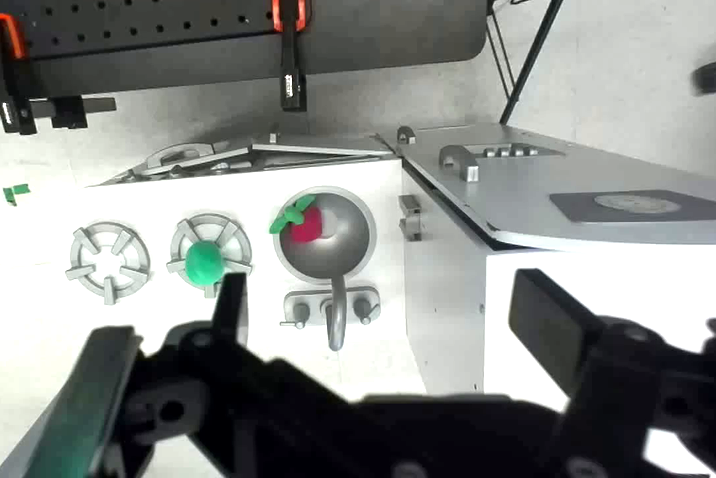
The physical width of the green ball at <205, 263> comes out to 2.4 inches.
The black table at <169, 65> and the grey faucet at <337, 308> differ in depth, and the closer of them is the black table.
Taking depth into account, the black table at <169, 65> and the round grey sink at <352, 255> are 15.5 inches apart.
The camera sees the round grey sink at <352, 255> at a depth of 30.5 inches.
